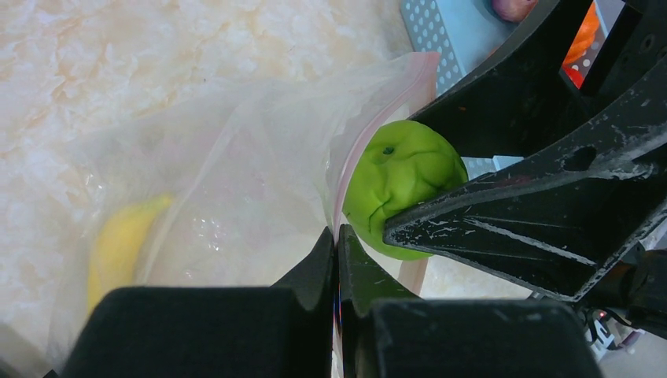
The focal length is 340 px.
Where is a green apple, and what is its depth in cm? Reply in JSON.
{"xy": [410, 167], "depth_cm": 14.6}
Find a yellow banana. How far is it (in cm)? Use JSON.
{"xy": [114, 255], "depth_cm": 33.8}
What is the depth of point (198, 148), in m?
0.366
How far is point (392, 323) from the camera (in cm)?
3.2
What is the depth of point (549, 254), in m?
0.136
